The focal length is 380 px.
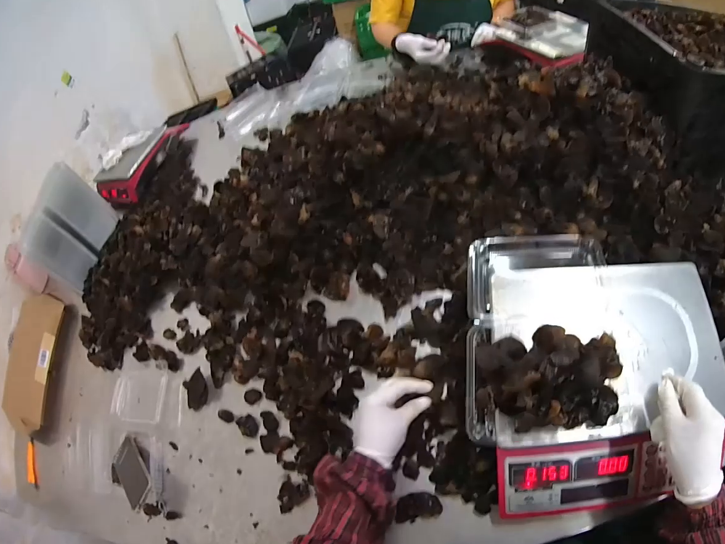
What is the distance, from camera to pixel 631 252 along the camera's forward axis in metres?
0.449

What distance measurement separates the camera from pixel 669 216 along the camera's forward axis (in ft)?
1.408

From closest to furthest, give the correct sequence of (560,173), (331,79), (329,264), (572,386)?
1. (572,386)
2. (560,173)
3. (329,264)
4. (331,79)

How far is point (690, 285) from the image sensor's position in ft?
1.171

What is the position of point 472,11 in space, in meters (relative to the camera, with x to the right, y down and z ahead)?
(0.279, -0.823, 0.949)

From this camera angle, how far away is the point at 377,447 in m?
0.398

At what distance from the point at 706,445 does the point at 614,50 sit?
743mm

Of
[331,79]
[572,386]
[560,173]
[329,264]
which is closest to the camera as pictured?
[572,386]

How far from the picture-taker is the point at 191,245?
795 millimetres

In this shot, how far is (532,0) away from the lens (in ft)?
3.515

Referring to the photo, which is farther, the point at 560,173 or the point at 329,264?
the point at 329,264

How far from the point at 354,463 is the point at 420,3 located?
1.175 m

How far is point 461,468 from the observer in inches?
16.77

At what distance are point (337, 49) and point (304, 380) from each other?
8.174ft

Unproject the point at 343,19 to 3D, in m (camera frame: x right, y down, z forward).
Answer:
(-0.293, -1.901, 2.457)

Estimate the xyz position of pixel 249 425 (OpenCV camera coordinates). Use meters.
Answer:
(-0.194, 0.236, 0.555)

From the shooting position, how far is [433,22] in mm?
977

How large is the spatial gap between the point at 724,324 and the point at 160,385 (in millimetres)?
1005

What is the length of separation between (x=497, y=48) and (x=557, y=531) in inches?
44.14

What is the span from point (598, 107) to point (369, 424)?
546 millimetres

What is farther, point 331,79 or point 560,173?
point 331,79

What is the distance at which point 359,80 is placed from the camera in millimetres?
1016
